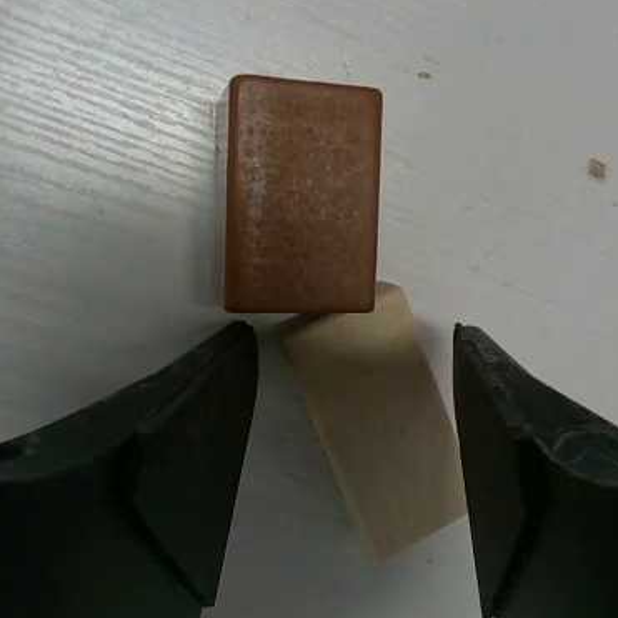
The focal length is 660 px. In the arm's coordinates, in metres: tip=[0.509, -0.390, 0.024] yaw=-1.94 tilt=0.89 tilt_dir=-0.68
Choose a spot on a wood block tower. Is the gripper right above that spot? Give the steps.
Wood block tower: at (304, 260)
Spot straight below the gripper: (350, 339)
Error right in the picture: about -0.016 m
Error up in the picture: about 0.019 m
Picture right, in the arm's axes = (cos(yaw), sin(yaw)) = (cos(-1.94), sin(-1.94)) = (-0.361, -0.933)
Picture up, in the arm's axes = (-sin(yaw), cos(yaw)) = (0.933, -0.361)
Move = error right * picture right + error up * picture up = -0.016 * (-0.361, -0.933) + 0.019 * (0.933, -0.361) = (0.024, 0.008) m
Target = tip + move = (0.509, -0.390) + (0.024, 0.008) = (0.533, -0.382) m
Length of the move = sqrt(0.024^2 + 0.008^2) = 0.025 m
Lined up (within 0.02 m)? 0.025 >= 0.02, so no
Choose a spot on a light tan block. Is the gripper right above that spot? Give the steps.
Light tan block: at (383, 443)
Spot straight below the gripper: (350, 339)
Error right in the picture: about 0.006 m
Error up in the picture: about -0.023 m
Picture right, in the arm's axes = (cos(yaw), sin(yaw)) = (cos(-1.94), sin(-1.94)) = (-0.361, -0.933)
Picture up, in the arm's axes = (-sin(yaw), cos(yaw)) = (0.933, -0.361)
Move = error right * picture right + error up * picture up = 0.006 * (-0.361, -0.933) + (-0.023) * (0.933, -0.361) = (-0.024, 0.003) m
Target = tip + move = (0.509, -0.390) + (-0.024, 0.003) = (0.485, -0.387) m
Length of the move = sqrt((-0.024)^2 + 0.003^2) = 0.024 m
Lined up (within 0.02 m)? 0.024 >= 0.02, so no
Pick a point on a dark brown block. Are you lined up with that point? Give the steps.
Dark brown block: at (300, 177)
Spot straight below the gripper: (350, 339)
Error right in the picture: about -0.017 m
Error up in the picture: about 0.035 m
Picture right, in the arm's axes = (cos(yaw), sin(yaw)) = (cos(-1.94), sin(-1.94)) = (-0.361, -0.933)
Picture up, in the arm's axes = (-sin(yaw), cos(yaw)) = (0.933, -0.361)
Move = error right * picture right + error up * picture up = -0.017 * (-0.361, -0.933) + 0.035 * (0.933, -0.361) = (0.039, 0.003) m
Target = tip + move = (0.509, -0.390) + (0.039, 0.003) = (0.548, -0.387) m
Length of the move = sqrt(0.039^2 + 0.003^2) = 0.039 m
Lined up (within 0.02 m)? 0.039 >= 0.02, so no
